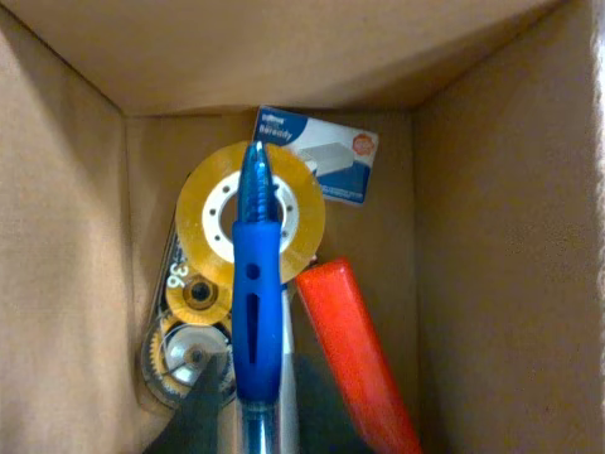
Operator: If I'm looking through this camera, how far away is the spot at <289, 167>, in millimetres? Roughly is fine. Say it as you would aloud.
Robot: one hundred fifty-three millimetres
Operator: Depth to the spot at <320, 220>, please. (Unit: millimetres) Roughly is fine. Say it as you would aloud.
Robot: one hundred fifty-six millimetres
Operator: Identify the one closer to the camera: the spot at <248, 275> or the spot at <461, 236>.
Robot: the spot at <248, 275>
Operator: What's the z-distance of the spot at <284, 194> from the camera, in millimetres? Roughly is fine. Say it as you would aloud.
Robot: one hundred fifty-two millimetres
Operator: Is it more than 210 millimetres from the camera to the spot at <204, 237>? Write 1 for yes and 0 for no.
Robot: 0
Operator: What's the range from the camera to the spot at <18, 382>, in millimetres? Roughly is fine. Say it as you would aloud.
Robot: eighty-seven millimetres
Operator: I'm wondering how far the spot at <289, 167> is from the spot at <284, 194>. (Unit: millimetres) Roughly is fine. Say it as you would aloud.
Robot: ten millimetres
